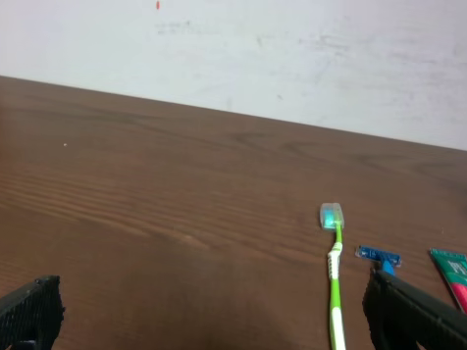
Operator: In the camera image, which side of the toothpaste tube, right or left, is the one nearer the gripper?
Robot: Left.
Operator: Would the toothpaste tube be cut away before the middle if you cropped the photo bit by bit from its right side?
Robot: Yes.
